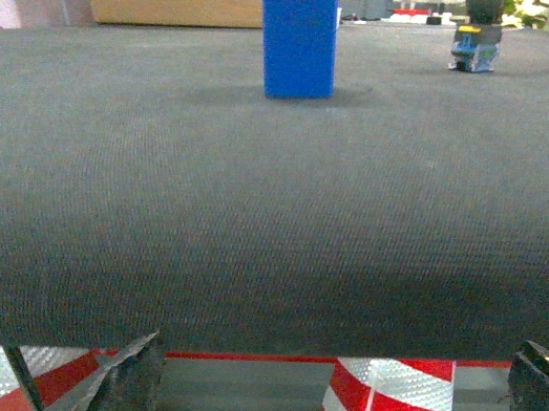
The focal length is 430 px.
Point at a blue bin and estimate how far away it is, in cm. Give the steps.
Pixel: (291, 70)
Edge pixels: (264, 49), (334, 49)
Span in the image = 334 - 264 = 70 px
Physical span ~ 4.2 cm
Distance from the camera = focal length * physical span / span in the image = 430 * 4.2 / 70 = 25.8 cm
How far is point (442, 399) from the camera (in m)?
0.63
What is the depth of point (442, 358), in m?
0.17
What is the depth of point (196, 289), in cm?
15.5
